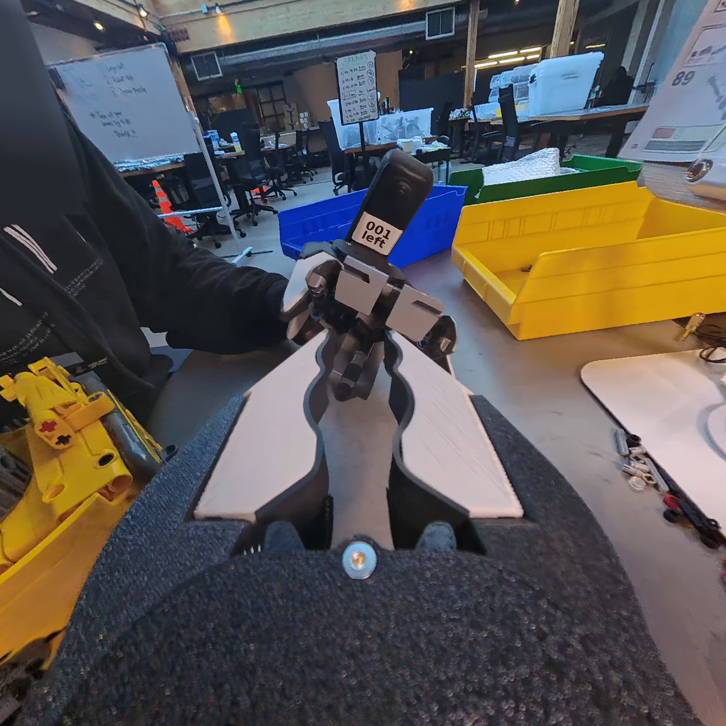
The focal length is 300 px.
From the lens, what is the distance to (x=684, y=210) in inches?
15.63

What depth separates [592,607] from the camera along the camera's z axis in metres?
0.049

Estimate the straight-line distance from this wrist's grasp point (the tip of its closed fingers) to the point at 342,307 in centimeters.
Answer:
2.9

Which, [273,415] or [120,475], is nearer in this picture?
[273,415]

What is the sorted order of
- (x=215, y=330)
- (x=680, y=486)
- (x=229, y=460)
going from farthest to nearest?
(x=215, y=330) > (x=680, y=486) > (x=229, y=460)

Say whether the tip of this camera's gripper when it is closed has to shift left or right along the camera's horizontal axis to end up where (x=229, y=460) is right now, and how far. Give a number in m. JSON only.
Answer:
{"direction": "left", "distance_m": 0.032}

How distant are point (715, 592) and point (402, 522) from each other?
0.161 metres

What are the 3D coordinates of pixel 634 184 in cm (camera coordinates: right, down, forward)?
(38.1, -25.1, 42.8)

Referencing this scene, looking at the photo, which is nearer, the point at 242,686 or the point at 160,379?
the point at 242,686

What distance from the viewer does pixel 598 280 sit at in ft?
0.955

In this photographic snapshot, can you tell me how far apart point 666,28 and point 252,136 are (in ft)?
17.759

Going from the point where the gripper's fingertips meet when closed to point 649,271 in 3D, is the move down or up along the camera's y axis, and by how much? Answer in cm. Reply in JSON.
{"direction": "up", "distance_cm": 7.3}

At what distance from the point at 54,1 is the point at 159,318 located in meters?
7.030

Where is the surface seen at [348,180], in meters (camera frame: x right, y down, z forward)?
(-0.150, -1.841, 3.067)

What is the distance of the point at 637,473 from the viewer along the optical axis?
204 millimetres

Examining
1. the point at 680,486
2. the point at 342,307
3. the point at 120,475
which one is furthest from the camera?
the point at 680,486

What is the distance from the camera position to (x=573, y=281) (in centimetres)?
29.0

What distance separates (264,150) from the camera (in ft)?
15.409

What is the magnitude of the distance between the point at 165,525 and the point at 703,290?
1.553 feet

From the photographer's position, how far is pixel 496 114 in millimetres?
3882

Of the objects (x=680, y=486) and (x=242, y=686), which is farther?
(x=680, y=486)

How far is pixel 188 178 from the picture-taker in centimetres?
303.1

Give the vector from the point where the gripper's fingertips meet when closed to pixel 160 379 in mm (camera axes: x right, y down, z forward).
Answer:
(-226, 33, 187)

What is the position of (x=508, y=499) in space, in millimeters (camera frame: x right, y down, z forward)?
(31, 29, 65)

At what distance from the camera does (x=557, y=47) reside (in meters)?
3.790

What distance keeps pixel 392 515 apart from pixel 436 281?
0.380 meters

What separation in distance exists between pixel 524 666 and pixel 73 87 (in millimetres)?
3523
